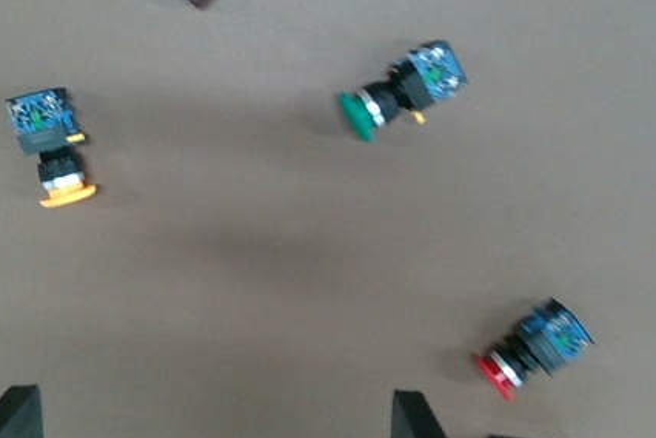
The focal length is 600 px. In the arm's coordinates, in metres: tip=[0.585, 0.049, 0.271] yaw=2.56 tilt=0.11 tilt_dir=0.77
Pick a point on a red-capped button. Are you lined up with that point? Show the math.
Red-capped button: at (535, 346)
Where the gripper would land: (250, 184)
Gap right in the image ≈ 0.207 m
Gap up in the image ≈ -0.119 m
Image right, in the arm's axes = (cos(yaw), sin(yaw)) = (cos(2.56), sin(2.56)) = (-0.836, 0.549)
Image up, in the arm's axes = (-sin(yaw), cos(yaw)) = (-0.549, -0.836)
Move = gap right * image right + gap up * image up = 0.207 * (-0.836, 0.549) + (-0.119) * (-0.549, -0.836) = (-0.108, 0.213) m
Target = tip + move = (0.585, 0.049) + (-0.108, 0.213) = (0.477, 0.262) m
Distance to move = sqrt((-0.108)^2 + 0.213^2) = 0.239 m
Lined up (within 0.02 m)? 0.239 >= 0.02, so no
